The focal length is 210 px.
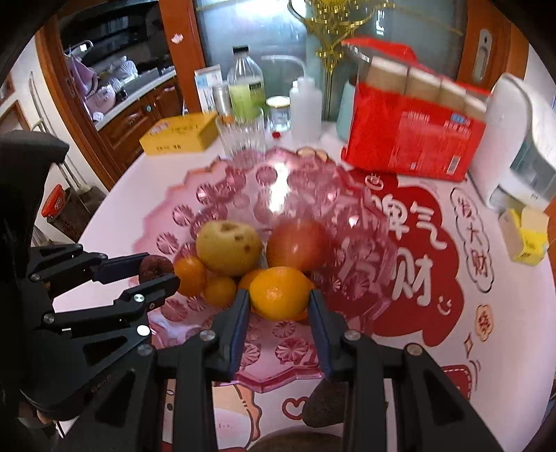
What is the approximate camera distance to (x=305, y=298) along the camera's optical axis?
11.2 cm

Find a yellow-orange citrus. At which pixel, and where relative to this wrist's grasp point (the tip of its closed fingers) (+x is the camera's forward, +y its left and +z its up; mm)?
(278,291), offset (-21, 1, 9)

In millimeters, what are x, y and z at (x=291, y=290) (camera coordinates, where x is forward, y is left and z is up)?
(109, -6, -26)

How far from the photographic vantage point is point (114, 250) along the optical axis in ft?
0.93

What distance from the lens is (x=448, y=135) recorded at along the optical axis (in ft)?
0.78

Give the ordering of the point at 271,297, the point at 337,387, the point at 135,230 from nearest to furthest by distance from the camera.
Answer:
the point at 271,297, the point at 337,387, the point at 135,230

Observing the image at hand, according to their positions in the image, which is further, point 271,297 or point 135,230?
point 135,230

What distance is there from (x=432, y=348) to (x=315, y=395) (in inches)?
6.18

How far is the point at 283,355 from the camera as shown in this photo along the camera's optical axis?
0.16 metres

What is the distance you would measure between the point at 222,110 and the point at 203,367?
491mm

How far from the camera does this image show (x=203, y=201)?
0.27m

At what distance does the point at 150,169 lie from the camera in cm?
39.0

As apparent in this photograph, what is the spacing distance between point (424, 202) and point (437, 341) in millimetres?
228

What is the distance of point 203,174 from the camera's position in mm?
263

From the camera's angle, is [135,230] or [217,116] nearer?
[135,230]

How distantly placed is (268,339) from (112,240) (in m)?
0.32

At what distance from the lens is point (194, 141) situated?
37.7 centimetres

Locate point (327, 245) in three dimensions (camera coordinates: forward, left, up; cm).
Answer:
(20.6, -4.8, -0.6)
